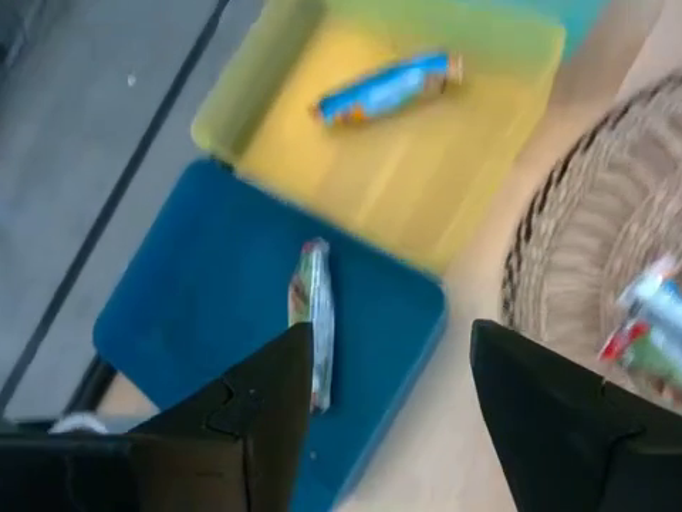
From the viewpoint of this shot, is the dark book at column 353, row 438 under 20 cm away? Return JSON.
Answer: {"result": null}
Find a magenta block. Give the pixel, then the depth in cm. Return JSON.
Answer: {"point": null, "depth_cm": null}
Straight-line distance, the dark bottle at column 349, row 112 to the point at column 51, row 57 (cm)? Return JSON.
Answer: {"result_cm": null}
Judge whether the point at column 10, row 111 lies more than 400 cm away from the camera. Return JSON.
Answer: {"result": false}
